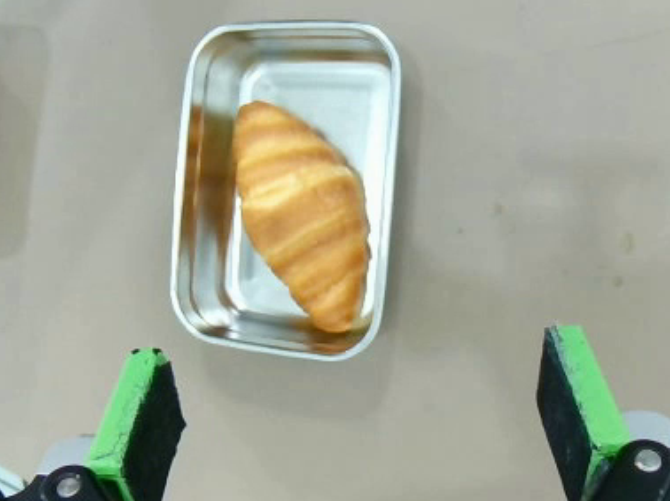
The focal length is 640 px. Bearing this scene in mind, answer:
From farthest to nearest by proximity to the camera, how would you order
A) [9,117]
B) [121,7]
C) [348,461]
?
[9,117] > [121,7] > [348,461]

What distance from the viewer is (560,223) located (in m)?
0.353

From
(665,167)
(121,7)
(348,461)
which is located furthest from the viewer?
(121,7)

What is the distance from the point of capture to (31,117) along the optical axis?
463 millimetres

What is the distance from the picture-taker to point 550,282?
35.7cm

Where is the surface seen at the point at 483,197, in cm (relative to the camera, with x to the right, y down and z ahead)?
(8.6, -3.0, 36.6)

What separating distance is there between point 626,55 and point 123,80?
1.110 ft

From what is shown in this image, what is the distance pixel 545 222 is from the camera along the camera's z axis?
356 mm

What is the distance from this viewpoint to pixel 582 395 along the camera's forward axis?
10.8cm

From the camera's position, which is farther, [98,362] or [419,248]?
[98,362]

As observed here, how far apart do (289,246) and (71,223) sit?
0.659 feet

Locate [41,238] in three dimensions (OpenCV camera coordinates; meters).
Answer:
(-0.228, -0.007, 0.464)

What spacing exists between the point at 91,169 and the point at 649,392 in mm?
405

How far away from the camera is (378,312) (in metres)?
0.360

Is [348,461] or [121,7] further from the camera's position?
[121,7]

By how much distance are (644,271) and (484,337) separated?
0.333ft

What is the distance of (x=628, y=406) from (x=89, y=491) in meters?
0.336

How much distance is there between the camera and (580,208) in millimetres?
349

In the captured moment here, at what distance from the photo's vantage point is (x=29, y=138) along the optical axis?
18.30 inches

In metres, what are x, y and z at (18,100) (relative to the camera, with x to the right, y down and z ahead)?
(-0.257, -0.118, 0.467)

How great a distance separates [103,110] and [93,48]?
5.1cm

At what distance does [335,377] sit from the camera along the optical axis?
0.399 metres

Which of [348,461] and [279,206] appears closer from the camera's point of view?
[279,206]
